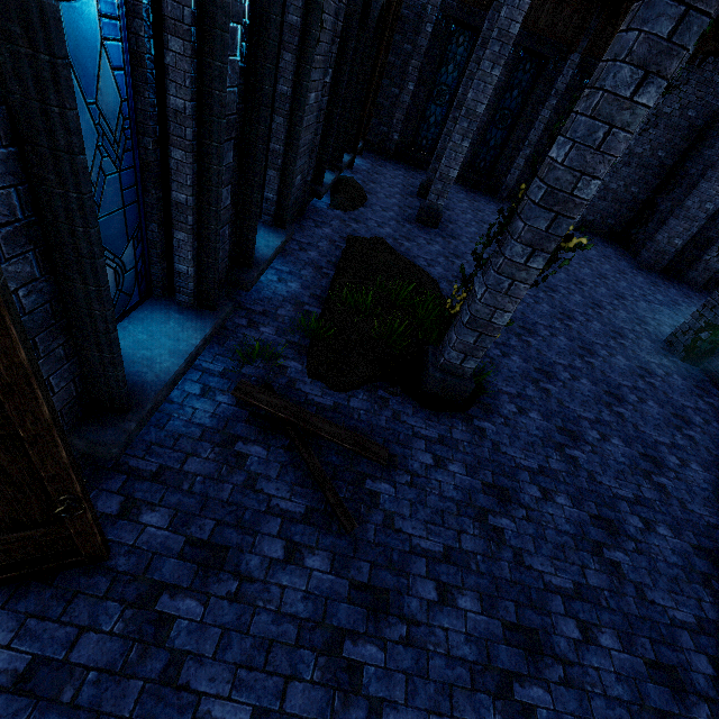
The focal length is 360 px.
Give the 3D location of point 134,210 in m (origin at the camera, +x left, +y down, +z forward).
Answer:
(2.17, -1.44, 3.47)

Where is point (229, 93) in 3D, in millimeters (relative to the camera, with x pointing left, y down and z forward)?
(1301, -2665, 3605)

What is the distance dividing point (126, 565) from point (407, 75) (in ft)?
62.5

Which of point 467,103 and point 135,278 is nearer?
point 135,278

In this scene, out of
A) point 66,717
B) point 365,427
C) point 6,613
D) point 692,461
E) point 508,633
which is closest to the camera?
point 66,717

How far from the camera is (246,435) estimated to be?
13.3 ft

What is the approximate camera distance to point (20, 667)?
234 centimetres

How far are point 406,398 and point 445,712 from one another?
331 cm

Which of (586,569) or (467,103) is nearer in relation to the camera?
(586,569)

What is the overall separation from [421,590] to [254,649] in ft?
5.04

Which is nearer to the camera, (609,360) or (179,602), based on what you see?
(179,602)

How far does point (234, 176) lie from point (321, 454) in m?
3.59

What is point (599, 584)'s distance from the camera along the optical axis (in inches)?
156

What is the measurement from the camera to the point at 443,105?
1628 cm

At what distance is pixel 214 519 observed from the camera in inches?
131

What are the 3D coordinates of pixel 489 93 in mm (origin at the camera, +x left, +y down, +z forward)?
(-3358, -6877, 9305)

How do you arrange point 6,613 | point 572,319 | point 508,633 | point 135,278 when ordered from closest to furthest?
point 6,613, point 508,633, point 135,278, point 572,319

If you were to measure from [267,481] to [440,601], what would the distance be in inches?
79.5

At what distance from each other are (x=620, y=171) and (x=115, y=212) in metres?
20.8

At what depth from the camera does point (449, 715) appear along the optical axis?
110 inches

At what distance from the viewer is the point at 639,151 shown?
16000mm

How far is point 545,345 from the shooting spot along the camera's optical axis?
25.6 feet

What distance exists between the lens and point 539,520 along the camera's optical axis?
4.37 m
